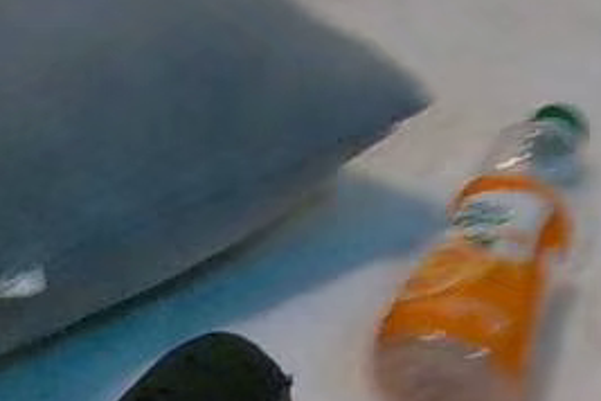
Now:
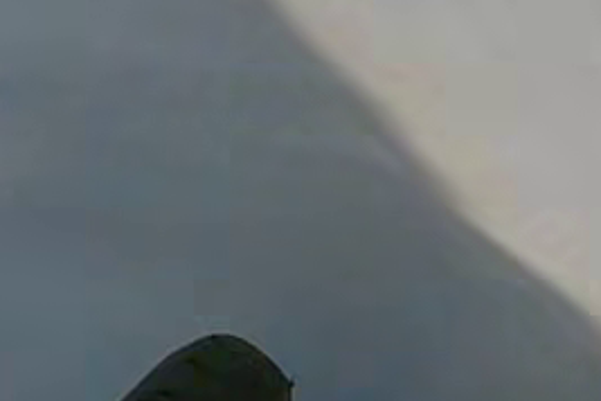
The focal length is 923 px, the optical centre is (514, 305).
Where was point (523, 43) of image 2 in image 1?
out of view
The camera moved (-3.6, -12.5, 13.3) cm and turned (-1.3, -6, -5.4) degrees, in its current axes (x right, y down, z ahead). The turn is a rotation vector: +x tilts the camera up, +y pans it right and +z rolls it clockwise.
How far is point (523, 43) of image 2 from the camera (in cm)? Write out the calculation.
In image 1: out of view, so can't triangulate
Depth ≈ 58.4 cm
